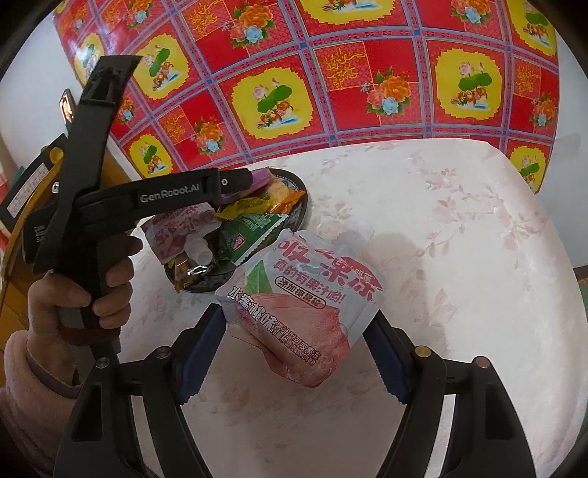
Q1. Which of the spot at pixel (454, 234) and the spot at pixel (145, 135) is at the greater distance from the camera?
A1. The spot at pixel (145, 135)

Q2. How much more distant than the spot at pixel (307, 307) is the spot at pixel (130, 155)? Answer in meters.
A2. About 0.281 m

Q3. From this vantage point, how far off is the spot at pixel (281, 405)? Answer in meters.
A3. About 0.120 m

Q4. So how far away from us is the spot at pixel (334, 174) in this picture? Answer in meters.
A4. About 0.250 m

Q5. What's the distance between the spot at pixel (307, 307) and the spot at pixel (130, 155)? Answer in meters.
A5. About 0.526 m

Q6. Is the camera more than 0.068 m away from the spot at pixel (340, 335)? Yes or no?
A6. Yes

